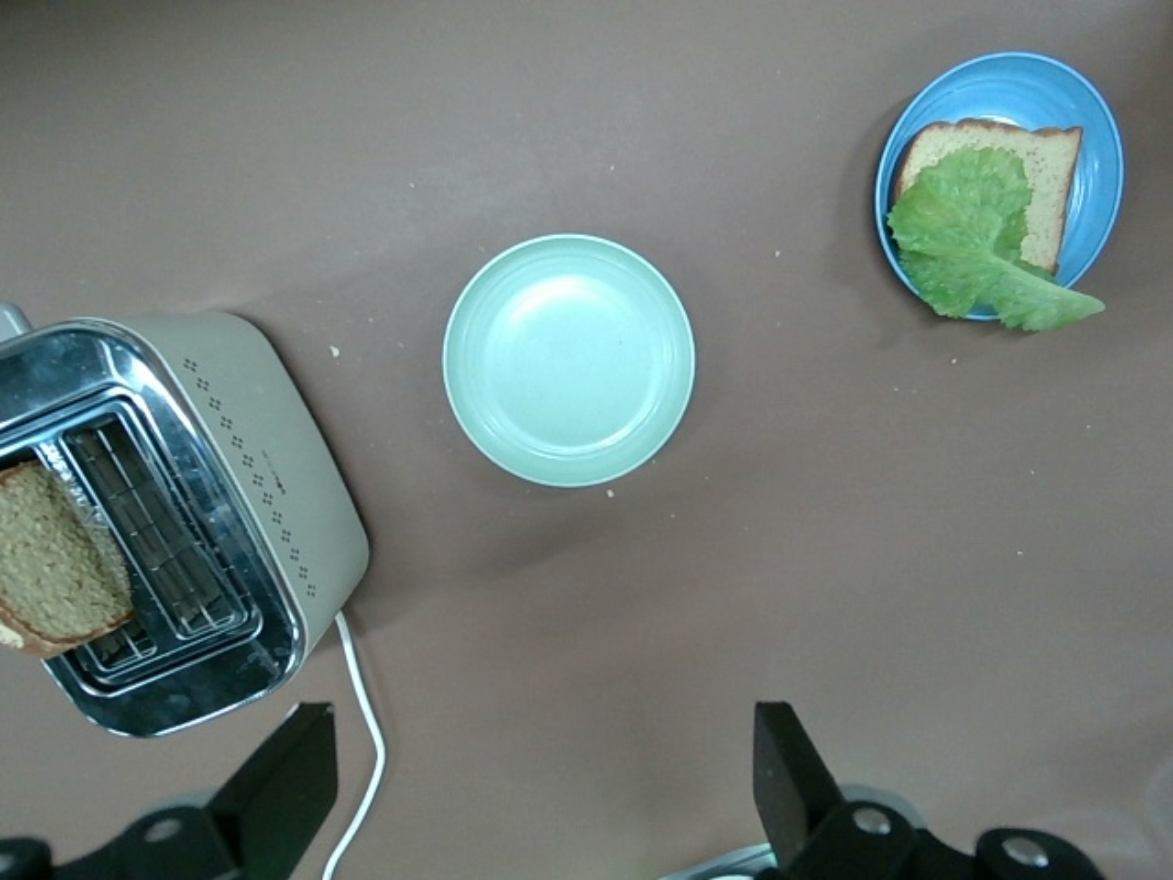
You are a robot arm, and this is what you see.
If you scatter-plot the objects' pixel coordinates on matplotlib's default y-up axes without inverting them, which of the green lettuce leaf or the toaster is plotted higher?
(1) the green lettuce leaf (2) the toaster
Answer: 2
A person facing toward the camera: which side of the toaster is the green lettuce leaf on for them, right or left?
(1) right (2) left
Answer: 2
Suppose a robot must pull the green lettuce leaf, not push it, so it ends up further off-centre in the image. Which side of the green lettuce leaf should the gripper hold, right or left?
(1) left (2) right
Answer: 2
